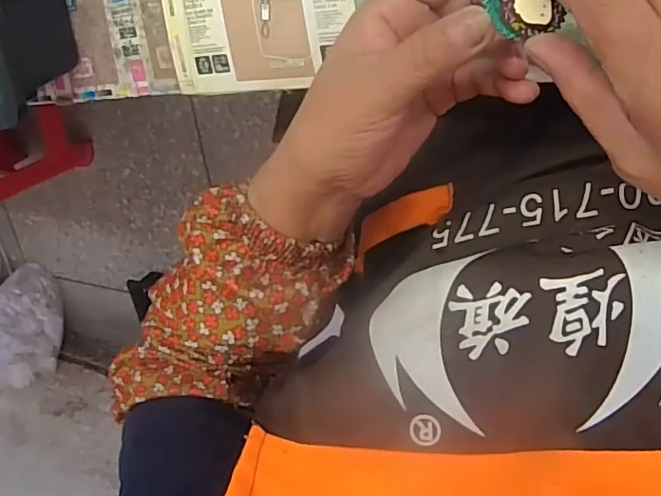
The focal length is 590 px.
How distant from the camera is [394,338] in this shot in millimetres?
271

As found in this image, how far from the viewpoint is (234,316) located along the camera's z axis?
1.138ft

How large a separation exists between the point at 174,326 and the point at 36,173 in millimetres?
1174

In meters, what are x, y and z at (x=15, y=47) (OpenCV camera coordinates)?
(-0.222, -0.123, 0.345)

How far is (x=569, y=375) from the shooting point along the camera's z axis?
9.18 inches

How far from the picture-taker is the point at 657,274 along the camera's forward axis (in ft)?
0.710

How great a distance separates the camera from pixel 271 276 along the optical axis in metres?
0.331

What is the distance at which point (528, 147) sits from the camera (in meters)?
0.338

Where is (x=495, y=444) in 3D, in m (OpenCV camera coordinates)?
(0.067, 0.087, 0.236)

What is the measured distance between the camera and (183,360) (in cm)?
37.3

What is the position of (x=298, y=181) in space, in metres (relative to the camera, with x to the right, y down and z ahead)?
(-0.015, -0.032, 0.281)

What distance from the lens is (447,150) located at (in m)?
0.389

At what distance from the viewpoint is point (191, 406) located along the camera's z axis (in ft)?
1.143
